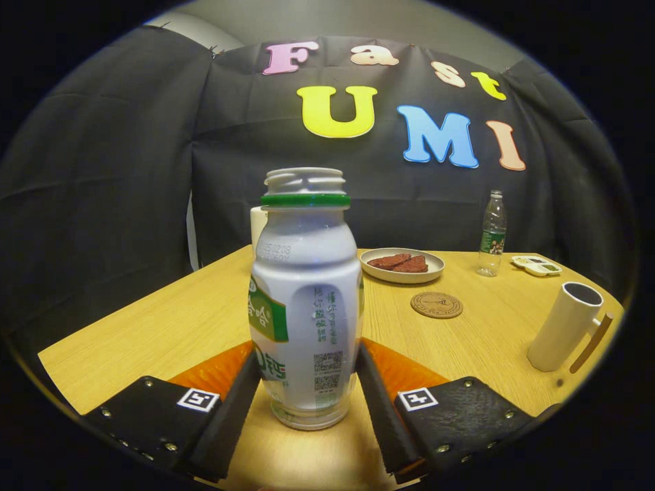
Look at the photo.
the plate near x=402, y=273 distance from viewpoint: 38.4 centimetres
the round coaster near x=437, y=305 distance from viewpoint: 30.5 centimetres
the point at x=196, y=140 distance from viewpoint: 69.1 centimetres
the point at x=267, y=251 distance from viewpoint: 9.4 centimetres
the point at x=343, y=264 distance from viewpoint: 9.7 centimetres
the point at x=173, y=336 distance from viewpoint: 20.7 centimetres
